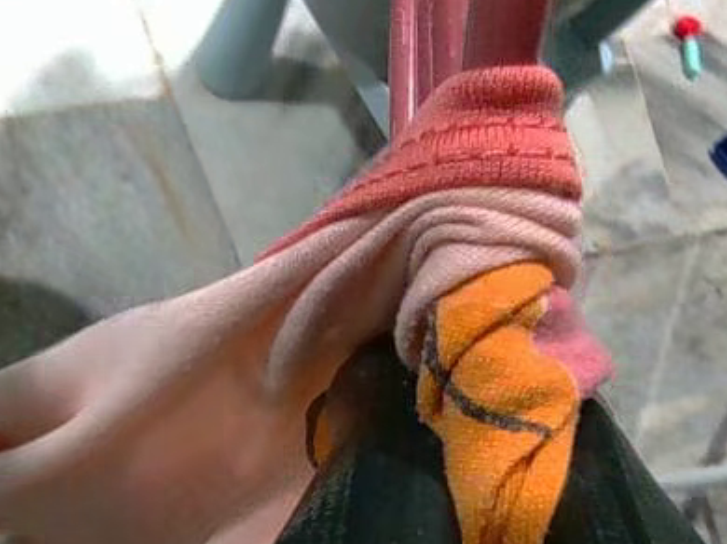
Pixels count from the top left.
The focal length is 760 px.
- deeper of the point at (237, 334) and the point at (511, 395): the point at (237, 334)
- farther from camera (the point at (433, 218) vs the point at (332, 136)): the point at (332, 136)
- dist the point at (179, 494) to the point at (237, 334): 1.5 inches
- the point at (135, 196) or the point at (179, 494) farther away: the point at (135, 196)
- camera depth of the point at (235, 399): 4.1 inches
- the point at (235, 399)–the point at (332, 136) distance: 34.5 inches
- est. distance the point at (511, 395) to the point at (135, 196): 32.8 inches
